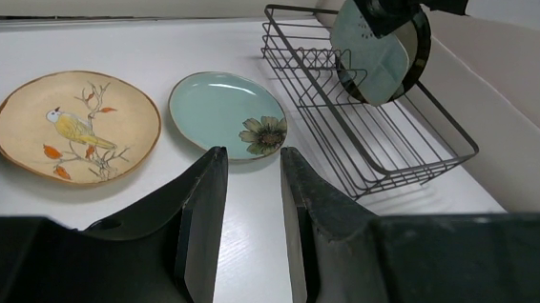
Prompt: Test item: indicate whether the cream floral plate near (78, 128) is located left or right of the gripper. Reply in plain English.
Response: To bring the tool in line with the cream floral plate near (78, 128), nudge it left.

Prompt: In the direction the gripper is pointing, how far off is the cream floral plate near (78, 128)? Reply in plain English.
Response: Depth-wise, along the approach, the cream floral plate near (78, 128) lies in front of the fingers by 21.5 centimetres.

